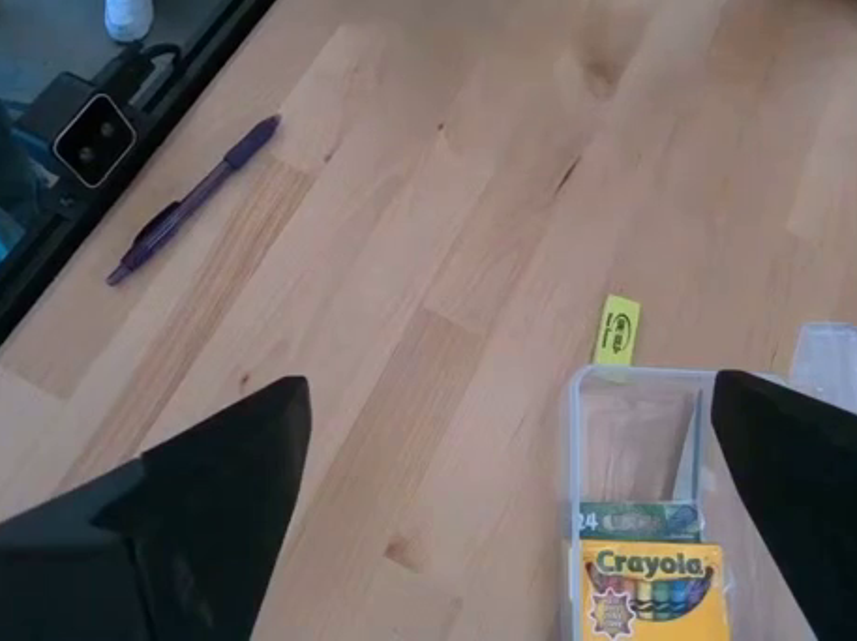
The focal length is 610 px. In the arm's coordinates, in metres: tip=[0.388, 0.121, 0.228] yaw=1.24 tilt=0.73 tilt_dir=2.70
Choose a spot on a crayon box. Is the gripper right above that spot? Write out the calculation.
Crayon box: at (651, 589)
Going straight down, the gripper lands at: (431, 491)
Offset right in the picture ≈ 0.104 m
Offset up in the picture ≈ -0.047 m
Picture right, in the arm's axes = (cos(yaw), sin(yaw)) = (cos(1.24), sin(1.24)) = (0.325, 0.946)
Picture up, in the arm's axes = (-sin(yaw), cos(yaw)) = (-0.946, 0.325)
Move = offset right * picture right + offset up * picture up = 0.104 * (0.325, 0.946) + (-0.047) * (-0.946, 0.325) = (0.078, 0.083) m
New position = tip + move = (0.388, 0.121) + (0.078, 0.083) = (0.466, 0.204) m
Distance to move = sqrt(0.078^2 + 0.083^2) = 0.114 m
Lined up (within 0.02 m)? 0.114 >= 0.02, so no
